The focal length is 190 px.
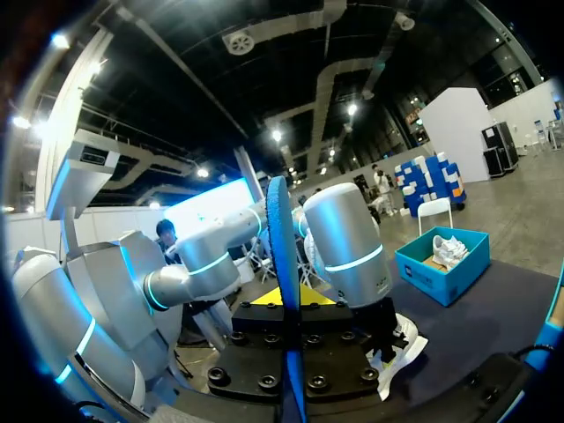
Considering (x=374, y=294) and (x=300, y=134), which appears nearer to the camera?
(x=374, y=294)

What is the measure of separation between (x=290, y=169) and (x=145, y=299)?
6711 mm

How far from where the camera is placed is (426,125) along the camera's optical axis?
4.419 m

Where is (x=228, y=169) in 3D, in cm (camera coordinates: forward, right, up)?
(633.1, -239.1, 172.0)

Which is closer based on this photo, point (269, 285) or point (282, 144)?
point (269, 285)

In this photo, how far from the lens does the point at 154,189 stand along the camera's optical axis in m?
5.028

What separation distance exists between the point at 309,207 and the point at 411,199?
4.694m

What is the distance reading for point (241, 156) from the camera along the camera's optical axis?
5918mm

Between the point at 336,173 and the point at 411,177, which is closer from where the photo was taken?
the point at 411,177

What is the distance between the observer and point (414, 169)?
3855mm

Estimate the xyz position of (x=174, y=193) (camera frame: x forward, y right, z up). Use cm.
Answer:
(546.2, -414.5, 81.2)

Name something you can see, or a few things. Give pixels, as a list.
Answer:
- insole (284, 292)

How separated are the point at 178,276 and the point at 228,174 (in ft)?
21.518

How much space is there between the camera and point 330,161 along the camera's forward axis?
22.617ft

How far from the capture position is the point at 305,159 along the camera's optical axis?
681.7 cm

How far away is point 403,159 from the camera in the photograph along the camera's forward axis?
579.2 centimetres

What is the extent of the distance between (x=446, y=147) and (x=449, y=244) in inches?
220.15

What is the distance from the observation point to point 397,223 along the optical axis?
410.8cm
